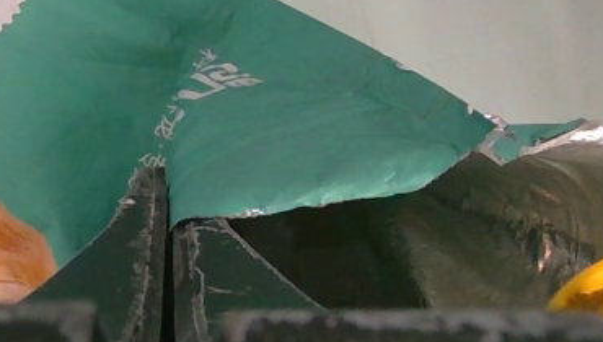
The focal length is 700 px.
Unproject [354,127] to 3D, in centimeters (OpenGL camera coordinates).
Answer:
(1.0, 0.9, -14.0)

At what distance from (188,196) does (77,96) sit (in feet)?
0.20

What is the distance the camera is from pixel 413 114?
14.3 cm

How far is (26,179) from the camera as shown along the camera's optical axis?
162mm

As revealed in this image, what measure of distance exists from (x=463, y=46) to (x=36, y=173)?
0.43 m

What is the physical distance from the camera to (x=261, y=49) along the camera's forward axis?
0.16m

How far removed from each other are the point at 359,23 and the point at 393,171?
0.39 m

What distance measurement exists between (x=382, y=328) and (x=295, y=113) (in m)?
0.11

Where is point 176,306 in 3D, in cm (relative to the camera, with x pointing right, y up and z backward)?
(-1.5, -1.6, -8.1)

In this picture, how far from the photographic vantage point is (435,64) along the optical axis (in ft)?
1.74

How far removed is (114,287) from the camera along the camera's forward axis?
0.09 m

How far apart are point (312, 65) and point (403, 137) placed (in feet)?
0.10

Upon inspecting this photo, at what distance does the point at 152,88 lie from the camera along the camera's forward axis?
170 mm

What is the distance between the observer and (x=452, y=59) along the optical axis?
1.758ft

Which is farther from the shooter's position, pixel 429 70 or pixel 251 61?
pixel 429 70

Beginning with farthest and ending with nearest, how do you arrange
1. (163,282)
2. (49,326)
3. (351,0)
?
(351,0), (163,282), (49,326)

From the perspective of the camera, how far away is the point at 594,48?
59.1 centimetres

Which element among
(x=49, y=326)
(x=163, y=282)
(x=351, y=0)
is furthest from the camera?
(x=351, y=0)

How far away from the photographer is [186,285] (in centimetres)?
8.9

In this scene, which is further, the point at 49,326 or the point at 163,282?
the point at 163,282

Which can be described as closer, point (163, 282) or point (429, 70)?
point (163, 282)

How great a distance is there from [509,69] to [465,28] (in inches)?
1.84

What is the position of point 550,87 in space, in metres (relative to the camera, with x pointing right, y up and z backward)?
(0.186, 0.066, -0.571)
